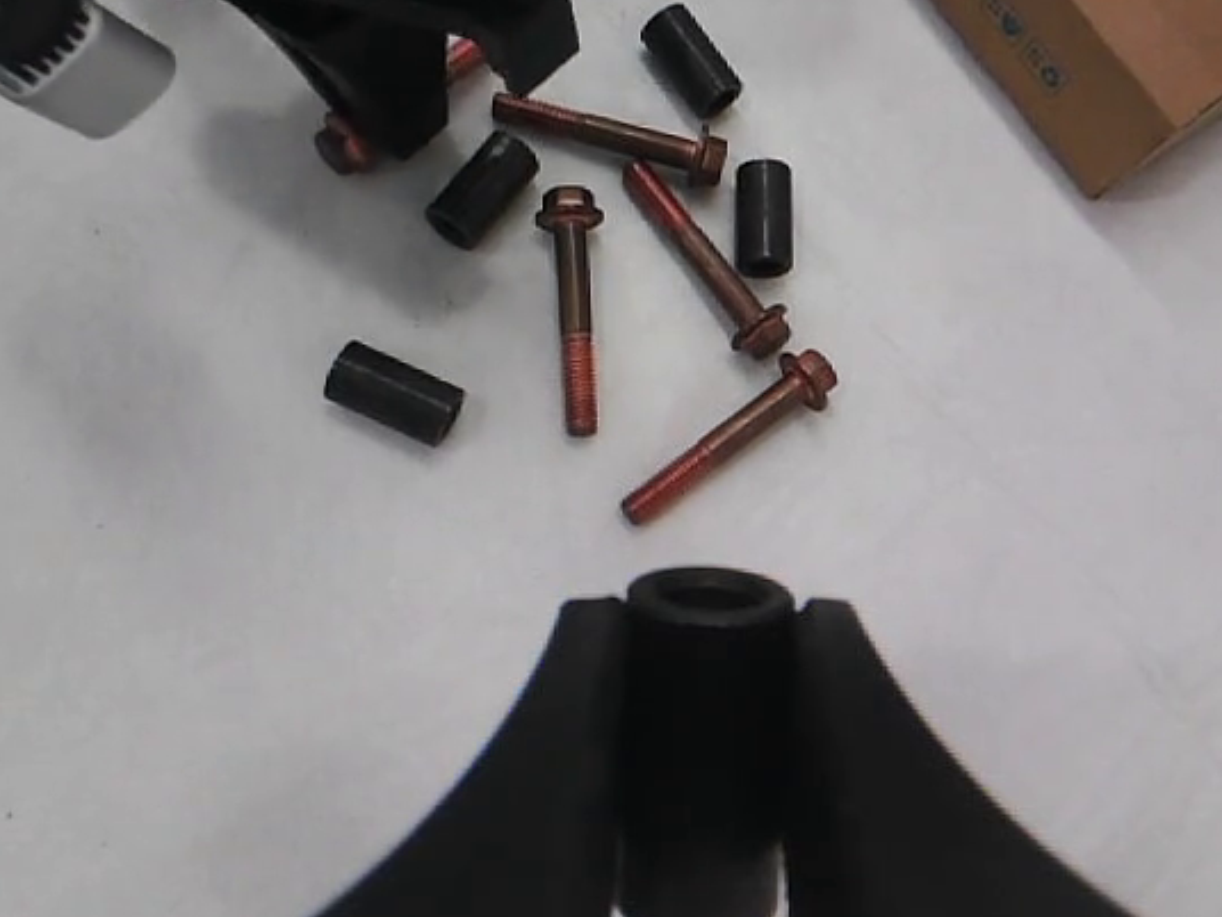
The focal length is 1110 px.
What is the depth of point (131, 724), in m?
0.280
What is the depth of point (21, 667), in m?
0.280
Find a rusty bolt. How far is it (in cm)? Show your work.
Location: (698, 156)
Endpoints: (506, 94), (723, 164)
Size in pixels = √((723 - 506)² + (164 - 94)²) = 228 px
Actual size ≈ 7.1 cm
Distance from the camera = focal length · actual size / size in pixels = 1110 · 7.1 / 228 = 34.6 cm
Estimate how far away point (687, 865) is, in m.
0.104
